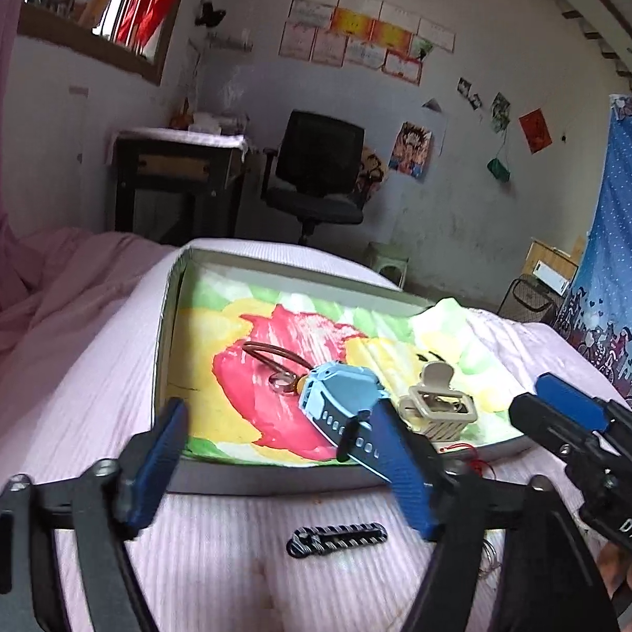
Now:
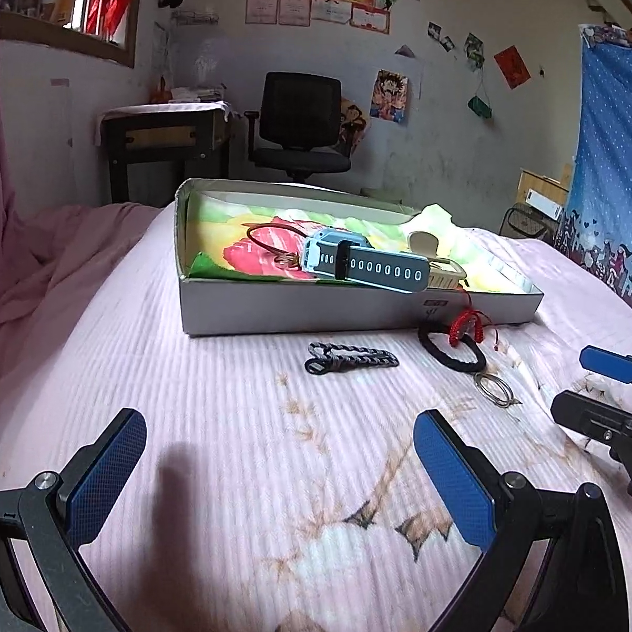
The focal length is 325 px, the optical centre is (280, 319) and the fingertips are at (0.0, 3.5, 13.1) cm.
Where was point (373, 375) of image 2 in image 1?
[357, 558]
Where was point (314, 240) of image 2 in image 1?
[319, 383]
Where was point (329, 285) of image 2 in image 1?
[327, 466]
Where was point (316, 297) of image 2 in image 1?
[309, 473]
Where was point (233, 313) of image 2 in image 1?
[214, 480]
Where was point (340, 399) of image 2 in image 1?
[318, 592]
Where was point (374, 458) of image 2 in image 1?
out of view
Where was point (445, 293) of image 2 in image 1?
[452, 454]
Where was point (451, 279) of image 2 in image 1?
[459, 424]
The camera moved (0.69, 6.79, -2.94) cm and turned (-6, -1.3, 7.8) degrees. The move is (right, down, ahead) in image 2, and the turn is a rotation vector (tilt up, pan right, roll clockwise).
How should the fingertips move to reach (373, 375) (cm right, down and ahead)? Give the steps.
In image 1: (357, 558)
Lens distortion: too large to triangulate
Depth ≈ 16.2 cm
Right of the camera ≈ 4.8 cm
Down from the camera ≈ 2.9 cm
Offset = (right, down, depth) - fingertips = (4.8, 2.9, 16.2) - (0.0, 3.5, 13.1) = (4.8, -0.6, 3.1) cm
If I closed now, would that point be between the fingertips? no
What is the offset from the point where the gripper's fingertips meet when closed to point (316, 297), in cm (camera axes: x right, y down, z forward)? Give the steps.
In image 1: (309, 473)
Lens distortion: too large to triangulate
Depth ≈ 17.6 cm
Right of the camera = (x - centre x) · depth / focal length = (316 - 280) · 17.6 / 325 = 1.9 cm
Down from the camera = (y - centre y) · depth / focal length = (297 - 319) · 17.6 / 325 = -1.2 cm
Offset = (right, down, depth) - fingertips = (1.9, -1.2, 17.6) - (0.0, 3.5, 13.1) = (1.9, -4.7, 4.5) cm
If I closed now, would that point be between the fingertips? no
